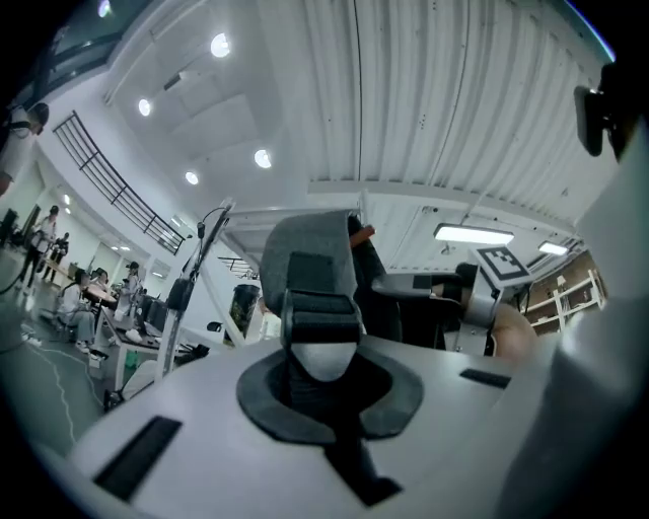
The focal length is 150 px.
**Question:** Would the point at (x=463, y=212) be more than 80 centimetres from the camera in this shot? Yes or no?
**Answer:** yes

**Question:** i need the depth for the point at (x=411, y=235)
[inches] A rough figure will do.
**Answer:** about 81 inches

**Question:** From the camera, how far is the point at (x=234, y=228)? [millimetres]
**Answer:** about 576 millimetres

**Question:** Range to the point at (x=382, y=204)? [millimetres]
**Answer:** about 1642 millimetres

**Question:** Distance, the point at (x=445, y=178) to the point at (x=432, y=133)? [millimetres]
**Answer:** about 516 millimetres

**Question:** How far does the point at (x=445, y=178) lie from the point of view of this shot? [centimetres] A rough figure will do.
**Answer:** about 119 centimetres

